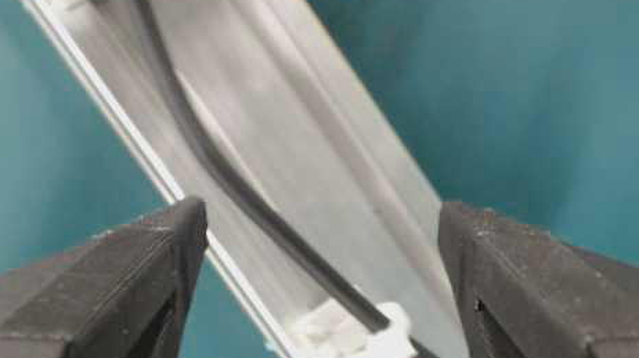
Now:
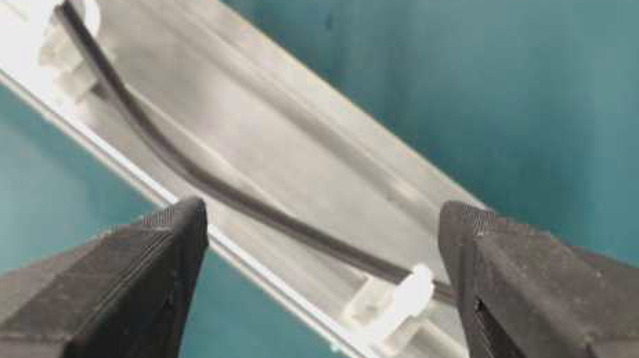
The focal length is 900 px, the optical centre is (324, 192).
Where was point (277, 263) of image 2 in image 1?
[240, 251]
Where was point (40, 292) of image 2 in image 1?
on the gripper
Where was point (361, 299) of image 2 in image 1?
[319, 319]
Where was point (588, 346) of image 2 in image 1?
on the gripper
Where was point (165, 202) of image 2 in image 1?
[135, 145]
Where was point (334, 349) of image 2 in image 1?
[269, 347]
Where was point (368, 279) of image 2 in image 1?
[332, 297]
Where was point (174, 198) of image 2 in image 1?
[149, 148]
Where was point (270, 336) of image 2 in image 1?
[205, 316]
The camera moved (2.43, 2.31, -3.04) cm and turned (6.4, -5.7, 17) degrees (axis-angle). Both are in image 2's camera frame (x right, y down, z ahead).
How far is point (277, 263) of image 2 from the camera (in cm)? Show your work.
In image 1: (240, 251)
Lens distortion: small
With the camera's turn undone = (240, 251) rotated by (-6.4, 5.7, -17) degrees = (364, 360)
Shift in y = 360 - 263 = 97 px
Pixels from centre = 360 - 192 = 168 px
Depth = (focal length * move down - pixels from centre * move ahead) / shift = (900 * 2.31 - 168 * (-3.04)) / 97 = (2079 - (-510.72)) / 97 = 2589.72 / 97 = 26.7 cm
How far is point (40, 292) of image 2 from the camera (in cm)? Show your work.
In image 1: it moves with the camera, so can't triangulate
Depth: about 10.7 cm
